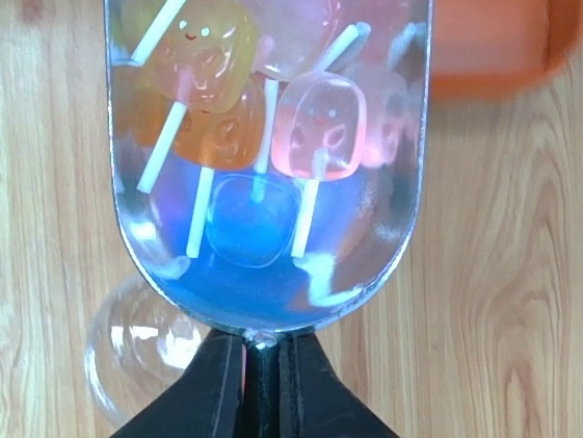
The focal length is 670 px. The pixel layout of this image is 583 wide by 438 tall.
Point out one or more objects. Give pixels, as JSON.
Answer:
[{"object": "clear scoop", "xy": [336, 264]}]

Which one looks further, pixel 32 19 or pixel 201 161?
pixel 32 19

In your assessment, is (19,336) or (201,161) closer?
(201,161)

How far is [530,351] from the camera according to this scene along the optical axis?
377 millimetres

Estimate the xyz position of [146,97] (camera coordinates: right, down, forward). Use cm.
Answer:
(-2.4, -2.0, 11.1)

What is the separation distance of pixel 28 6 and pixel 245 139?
26.1 centimetres

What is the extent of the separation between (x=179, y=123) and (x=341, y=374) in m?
0.28

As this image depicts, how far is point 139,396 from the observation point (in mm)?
350

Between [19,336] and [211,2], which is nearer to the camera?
[211,2]

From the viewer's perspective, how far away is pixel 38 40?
1.072 feet

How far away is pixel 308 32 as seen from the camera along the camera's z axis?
0.361 ft

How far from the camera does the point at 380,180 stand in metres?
0.12

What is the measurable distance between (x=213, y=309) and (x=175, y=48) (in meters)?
0.04

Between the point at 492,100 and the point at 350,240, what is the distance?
271 mm

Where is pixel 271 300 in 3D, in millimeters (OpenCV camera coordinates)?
(-4, 14, 115)

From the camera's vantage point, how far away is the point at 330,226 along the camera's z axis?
0.377ft

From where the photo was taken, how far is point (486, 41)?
1.134ft

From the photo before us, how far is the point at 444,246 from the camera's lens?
0.36 meters
